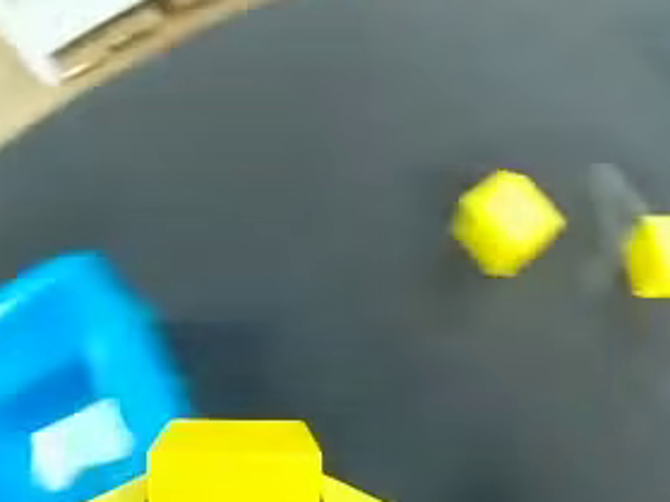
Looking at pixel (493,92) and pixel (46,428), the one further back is pixel (493,92).
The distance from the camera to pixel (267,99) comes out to 27.9cm.
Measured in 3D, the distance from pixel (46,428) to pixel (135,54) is 131.8cm.
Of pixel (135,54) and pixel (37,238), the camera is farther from pixel (135,54).
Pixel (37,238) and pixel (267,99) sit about 15.4cm from each other.
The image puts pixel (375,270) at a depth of 23.9cm.
